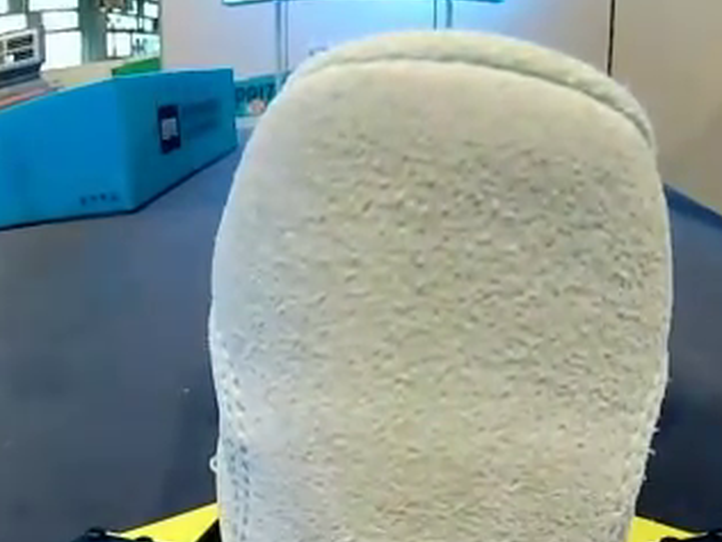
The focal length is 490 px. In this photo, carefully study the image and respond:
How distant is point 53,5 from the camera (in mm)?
4486

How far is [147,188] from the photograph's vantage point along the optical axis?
1.580ft

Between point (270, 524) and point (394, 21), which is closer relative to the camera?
point (270, 524)

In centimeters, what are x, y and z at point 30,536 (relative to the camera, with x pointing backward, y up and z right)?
(-11.6, -8.3, -11.5)

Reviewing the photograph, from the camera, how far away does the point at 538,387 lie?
5.5 cm

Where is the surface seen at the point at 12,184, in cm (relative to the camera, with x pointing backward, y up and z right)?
(-44.9, 11.3, -40.6)

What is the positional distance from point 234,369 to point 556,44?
2.278m

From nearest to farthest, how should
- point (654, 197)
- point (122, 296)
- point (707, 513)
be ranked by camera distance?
point (654, 197) → point (707, 513) → point (122, 296)

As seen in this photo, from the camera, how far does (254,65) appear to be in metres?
2.253

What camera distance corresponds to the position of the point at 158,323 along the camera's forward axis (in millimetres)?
246

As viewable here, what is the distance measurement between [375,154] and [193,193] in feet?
1.632

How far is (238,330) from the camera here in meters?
0.062

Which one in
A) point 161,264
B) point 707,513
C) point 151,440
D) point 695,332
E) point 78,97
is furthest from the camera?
point 78,97

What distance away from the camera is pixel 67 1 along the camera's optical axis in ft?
15.347

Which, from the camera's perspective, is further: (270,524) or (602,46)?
(602,46)

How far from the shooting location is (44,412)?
0.579 feet

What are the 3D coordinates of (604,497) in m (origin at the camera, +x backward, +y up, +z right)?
(-0.055, -0.031, 0.033)

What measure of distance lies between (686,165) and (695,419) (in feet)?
7.904

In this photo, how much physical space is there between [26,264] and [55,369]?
206mm

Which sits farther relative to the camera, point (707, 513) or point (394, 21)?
point (394, 21)

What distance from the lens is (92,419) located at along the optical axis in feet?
0.569

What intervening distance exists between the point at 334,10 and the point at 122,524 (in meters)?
2.178

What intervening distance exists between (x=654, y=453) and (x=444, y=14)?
6.559 feet
